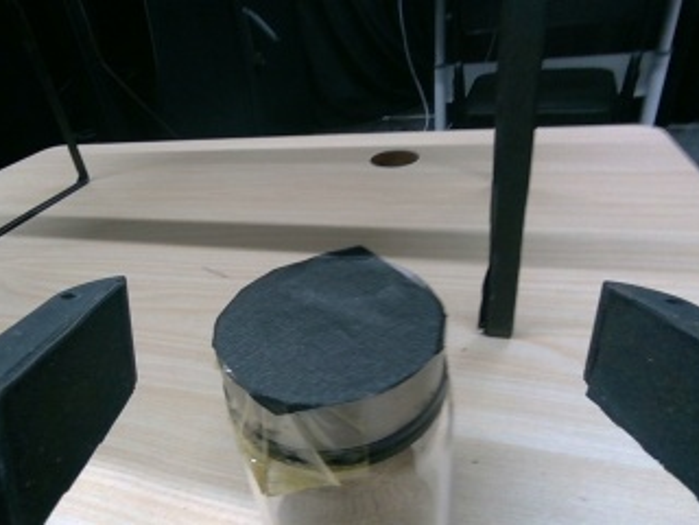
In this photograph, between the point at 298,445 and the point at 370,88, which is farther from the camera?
the point at 370,88

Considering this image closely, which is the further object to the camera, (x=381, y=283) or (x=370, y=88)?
(x=370, y=88)

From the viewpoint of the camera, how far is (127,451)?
212 mm

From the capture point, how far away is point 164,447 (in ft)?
0.699

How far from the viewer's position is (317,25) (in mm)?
2175

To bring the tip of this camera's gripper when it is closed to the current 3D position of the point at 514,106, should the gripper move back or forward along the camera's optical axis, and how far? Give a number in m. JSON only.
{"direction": "forward", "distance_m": 0.077}

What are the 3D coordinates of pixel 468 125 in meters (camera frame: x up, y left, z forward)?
(0.387, -0.334, 1.373)

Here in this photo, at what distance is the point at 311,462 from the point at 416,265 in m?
0.231

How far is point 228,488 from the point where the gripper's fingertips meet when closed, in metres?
0.129

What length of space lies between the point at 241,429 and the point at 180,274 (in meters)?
0.255

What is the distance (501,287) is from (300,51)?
7.180ft

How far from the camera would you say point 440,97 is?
1980mm

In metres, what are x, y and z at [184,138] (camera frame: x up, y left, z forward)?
(0.486, 0.652, 1.823)

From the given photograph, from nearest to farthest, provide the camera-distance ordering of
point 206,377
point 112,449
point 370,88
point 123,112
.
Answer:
point 112,449 < point 206,377 < point 123,112 < point 370,88

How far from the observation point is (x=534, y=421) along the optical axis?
21.0 cm

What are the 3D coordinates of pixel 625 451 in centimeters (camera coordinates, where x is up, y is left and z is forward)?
(-7.5, -10.8, 19.5)

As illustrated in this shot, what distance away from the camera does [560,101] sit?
127.9 cm

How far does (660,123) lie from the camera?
202.8cm

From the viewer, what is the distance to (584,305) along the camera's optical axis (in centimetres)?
27.2

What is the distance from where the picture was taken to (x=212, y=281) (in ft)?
1.079

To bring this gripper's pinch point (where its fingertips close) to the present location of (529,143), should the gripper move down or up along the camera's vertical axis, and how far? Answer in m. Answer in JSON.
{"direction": "up", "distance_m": 0.054}

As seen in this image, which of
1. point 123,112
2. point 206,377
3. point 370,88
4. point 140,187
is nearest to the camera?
point 206,377

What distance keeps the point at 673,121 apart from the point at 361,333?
240.7cm

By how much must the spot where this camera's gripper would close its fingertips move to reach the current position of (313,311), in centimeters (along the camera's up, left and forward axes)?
(-0.6, 0.9, 0.2)

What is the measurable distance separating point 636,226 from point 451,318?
16.1cm

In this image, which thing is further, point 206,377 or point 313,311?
point 206,377

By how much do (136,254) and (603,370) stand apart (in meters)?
0.359
